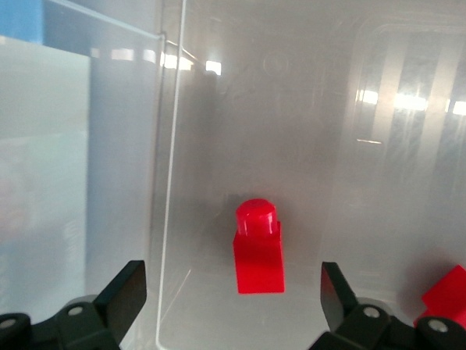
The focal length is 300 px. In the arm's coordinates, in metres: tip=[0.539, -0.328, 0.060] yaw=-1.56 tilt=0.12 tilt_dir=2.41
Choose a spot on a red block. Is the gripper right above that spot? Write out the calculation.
Red block: pixel (257, 246)
Spot straight below the gripper: (239, 255)
Gap right in the image ≈ 0.011 m
Gap up in the image ≈ 0.006 m
Image right, in the arm's axes = (cos(yaw), sin(yaw)) = (cos(-1.56), sin(-1.56)) = (0.011, -1.000)
Image up, in the arm's axes = (-sin(yaw), cos(yaw)) = (1.000, 0.011)
Move = gap right × image right + gap up × image up = 0.011 × (0.011, -1.000) + 0.006 × (1.000, 0.011) = (0.006, -0.011) m
Target = tip + move = (0.539, -0.328) + (0.006, -0.011) = (0.545, -0.339) m
Distance to move = √(0.006² + (-0.011)²) = 0.013 m
Lined up (within 0.02 m)? 0.013 < 0.02, so yes
